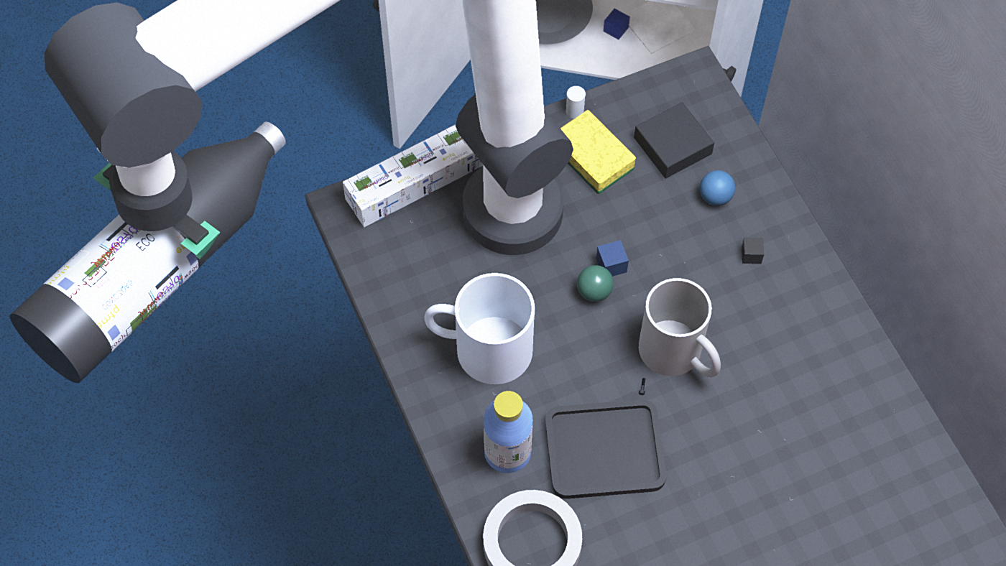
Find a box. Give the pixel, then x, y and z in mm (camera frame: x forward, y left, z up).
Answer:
(409, 176), at (1927, 111, 128)

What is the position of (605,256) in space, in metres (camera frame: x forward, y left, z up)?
(1.890, -0.120, 0.031)

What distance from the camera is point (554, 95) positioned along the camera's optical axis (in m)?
3.129

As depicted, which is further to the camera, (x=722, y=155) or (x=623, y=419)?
(x=722, y=155)

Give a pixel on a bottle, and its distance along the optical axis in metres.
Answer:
(141, 261), 1.481 metres

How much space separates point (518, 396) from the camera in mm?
1695

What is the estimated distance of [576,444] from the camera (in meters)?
1.807

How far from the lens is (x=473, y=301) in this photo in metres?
1.828

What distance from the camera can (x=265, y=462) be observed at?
2.770 metres

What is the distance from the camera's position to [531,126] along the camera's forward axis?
5.678 ft

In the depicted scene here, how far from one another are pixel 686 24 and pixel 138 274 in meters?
1.921

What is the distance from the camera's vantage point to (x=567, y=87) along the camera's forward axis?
10.298ft

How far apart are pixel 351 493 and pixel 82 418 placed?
493mm

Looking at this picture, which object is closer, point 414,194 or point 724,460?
point 724,460

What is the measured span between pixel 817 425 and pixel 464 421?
1.308 feet

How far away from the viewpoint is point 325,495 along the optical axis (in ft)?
8.995

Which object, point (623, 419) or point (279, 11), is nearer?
point (279, 11)

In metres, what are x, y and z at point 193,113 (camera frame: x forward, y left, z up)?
(1.331, 0.255, 0.140)

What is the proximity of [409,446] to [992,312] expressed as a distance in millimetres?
1190
